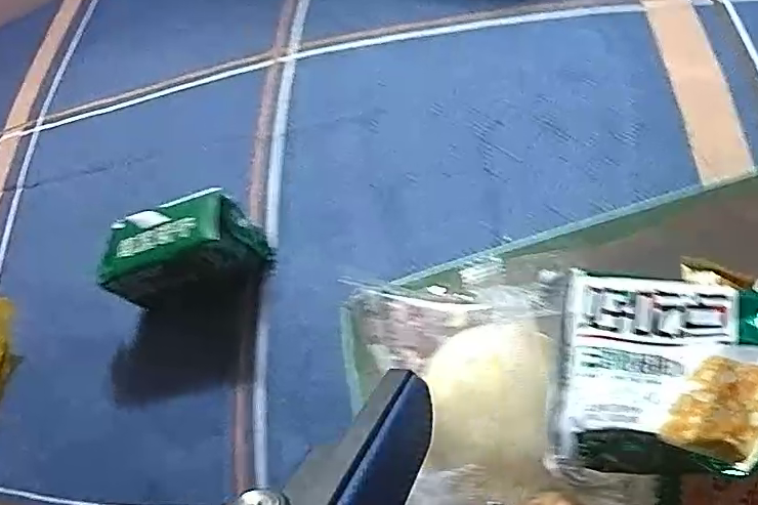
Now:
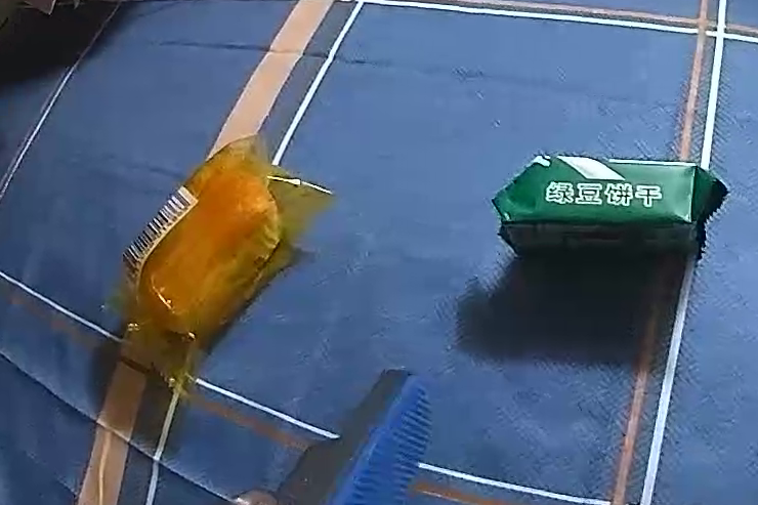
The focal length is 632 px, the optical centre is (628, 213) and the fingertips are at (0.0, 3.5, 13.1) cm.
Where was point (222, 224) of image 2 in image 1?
out of view
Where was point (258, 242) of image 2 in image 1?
out of view
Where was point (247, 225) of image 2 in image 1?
out of view
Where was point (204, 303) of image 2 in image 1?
out of view
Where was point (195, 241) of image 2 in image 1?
out of view
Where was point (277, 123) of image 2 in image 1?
out of view
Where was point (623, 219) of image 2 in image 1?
[170, 255]
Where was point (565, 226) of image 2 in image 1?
[139, 274]
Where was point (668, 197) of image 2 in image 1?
[202, 223]
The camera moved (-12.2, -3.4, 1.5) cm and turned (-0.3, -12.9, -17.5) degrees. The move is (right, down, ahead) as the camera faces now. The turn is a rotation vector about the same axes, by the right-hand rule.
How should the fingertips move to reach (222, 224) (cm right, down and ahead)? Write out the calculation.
In image 1: out of view, so can't triangulate
Depth ≈ 21.6 cm
Right of the camera ≈ -16.3 cm
Down from the camera ≈ 0.4 cm
Offset = (right, down, depth) - fingertips = (-16.3, 0.4, 21.6) - (0.0, 3.5, 13.1) = (-16.3, -3.1, 8.5) cm
Between the fingers? no
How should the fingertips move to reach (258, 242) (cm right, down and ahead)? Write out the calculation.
In image 1: out of view, so can't triangulate
Depth ≈ 22.8 cm
Right of the camera ≈ -15.2 cm
Down from the camera ≈ 1.2 cm
Offset = (right, down, depth) - fingertips = (-15.2, 1.2, 22.8) - (0.0, 3.5, 13.1) = (-15.2, -2.3, 9.7) cm
Between the fingers? no
